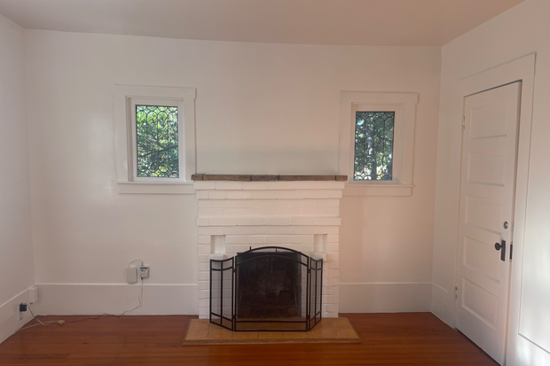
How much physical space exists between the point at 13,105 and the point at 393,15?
10.6ft

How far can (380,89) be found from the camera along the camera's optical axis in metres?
2.98

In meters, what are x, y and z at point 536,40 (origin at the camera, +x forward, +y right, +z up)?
(2.03, 1.74, 0.95)

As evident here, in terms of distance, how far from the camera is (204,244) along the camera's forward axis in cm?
283

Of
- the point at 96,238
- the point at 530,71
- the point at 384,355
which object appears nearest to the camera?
the point at 530,71

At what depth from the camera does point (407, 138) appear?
9.95 feet

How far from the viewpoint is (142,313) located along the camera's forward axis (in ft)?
9.77

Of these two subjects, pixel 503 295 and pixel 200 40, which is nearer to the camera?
pixel 503 295

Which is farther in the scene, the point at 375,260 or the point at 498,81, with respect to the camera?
the point at 375,260

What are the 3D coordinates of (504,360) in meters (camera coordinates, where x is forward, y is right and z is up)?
(2.31, 1.71, -1.32)

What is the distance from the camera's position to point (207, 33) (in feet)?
8.79

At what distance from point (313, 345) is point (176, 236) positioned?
1585mm

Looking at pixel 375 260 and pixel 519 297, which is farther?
pixel 375 260

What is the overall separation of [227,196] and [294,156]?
75 centimetres

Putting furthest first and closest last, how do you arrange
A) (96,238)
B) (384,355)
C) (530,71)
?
1. (96,238)
2. (384,355)
3. (530,71)

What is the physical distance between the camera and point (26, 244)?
276 centimetres

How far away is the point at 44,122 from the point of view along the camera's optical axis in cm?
277

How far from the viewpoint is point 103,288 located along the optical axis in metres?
2.93

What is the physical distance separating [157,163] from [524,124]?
3.02 m

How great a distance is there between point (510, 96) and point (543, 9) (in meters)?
0.55

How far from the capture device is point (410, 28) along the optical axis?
257 centimetres

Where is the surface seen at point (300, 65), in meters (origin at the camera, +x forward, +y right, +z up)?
(2.92, 0.24, 1.14)

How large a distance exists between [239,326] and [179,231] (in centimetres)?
104
